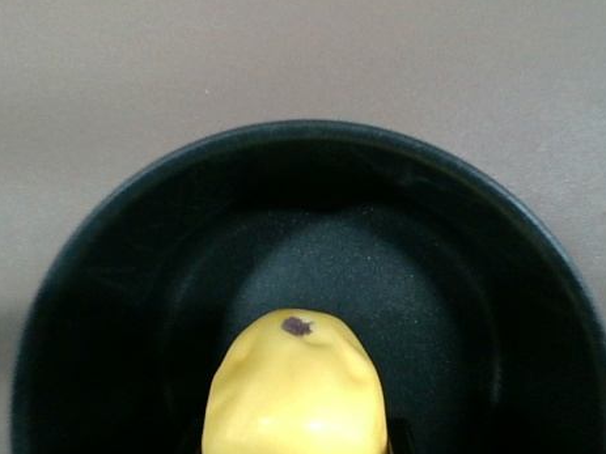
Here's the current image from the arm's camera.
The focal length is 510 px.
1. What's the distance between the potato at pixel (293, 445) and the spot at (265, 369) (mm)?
20 millimetres
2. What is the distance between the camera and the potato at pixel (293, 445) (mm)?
116 millimetres
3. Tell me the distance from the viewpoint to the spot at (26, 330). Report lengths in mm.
147 millimetres
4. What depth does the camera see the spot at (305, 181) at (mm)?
188 millimetres
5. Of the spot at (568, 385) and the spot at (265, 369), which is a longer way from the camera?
The spot at (568, 385)
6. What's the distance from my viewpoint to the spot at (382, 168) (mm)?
160 millimetres
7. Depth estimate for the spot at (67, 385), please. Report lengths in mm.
162 millimetres
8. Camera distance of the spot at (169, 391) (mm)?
218 millimetres
